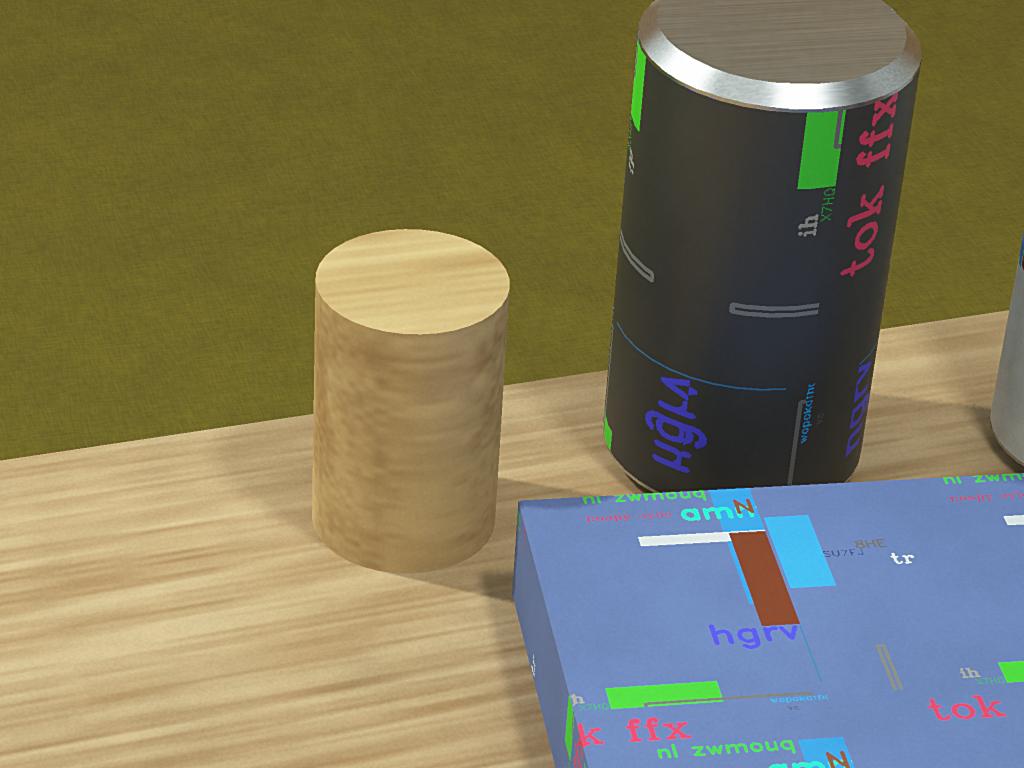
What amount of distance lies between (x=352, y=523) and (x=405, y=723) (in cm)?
6.0

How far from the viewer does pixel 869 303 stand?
26.11 inches

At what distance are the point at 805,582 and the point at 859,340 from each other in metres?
0.07

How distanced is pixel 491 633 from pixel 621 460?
0.07 m

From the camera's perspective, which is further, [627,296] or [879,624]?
[627,296]

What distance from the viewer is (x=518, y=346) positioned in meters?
2.13

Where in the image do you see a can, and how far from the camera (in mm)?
(756, 239), 638 mm

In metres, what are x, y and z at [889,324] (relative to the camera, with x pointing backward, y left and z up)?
(-2.181, -0.296, 0.047)

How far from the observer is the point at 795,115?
24.38 inches

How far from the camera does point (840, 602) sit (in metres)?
0.62

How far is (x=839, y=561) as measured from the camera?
0.63 meters

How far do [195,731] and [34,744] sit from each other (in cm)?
3.5

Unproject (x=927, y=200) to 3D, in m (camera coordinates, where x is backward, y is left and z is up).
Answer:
(-2.341, -0.350, 0.155)

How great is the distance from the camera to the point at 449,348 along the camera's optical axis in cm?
62.9

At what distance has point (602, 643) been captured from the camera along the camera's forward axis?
0.60m

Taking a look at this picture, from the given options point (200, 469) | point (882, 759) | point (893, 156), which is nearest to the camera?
point (882, 759)

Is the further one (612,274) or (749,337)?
(612,274)

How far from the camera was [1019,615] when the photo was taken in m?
0.62
